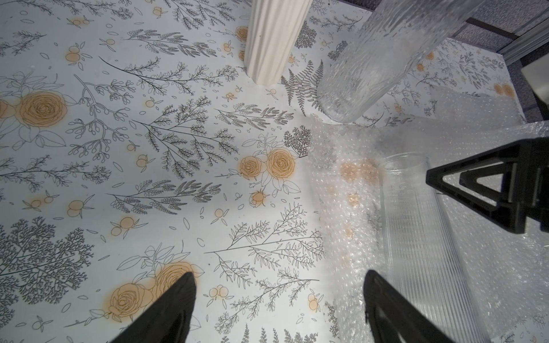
### Does the bubble wrap at 504,259 sit on the left-hand side of the gripper in this picture? (Y/N)
N.

### How do I reposition the tool tip sideways and up or down so it's aimed at the white vase at 277,18? I need it in m.
0.000 m to the right and 0.127 m up, roughly.

### How far away along the pointing direction is the bubble wrap at 504,259 from the gripper fingertips? I need it in m.
0.153 m.

### How far is it, along the gripper's heading, from the fingertips to the white vase at 277,18? I need it in m.
Still 0.169 m.

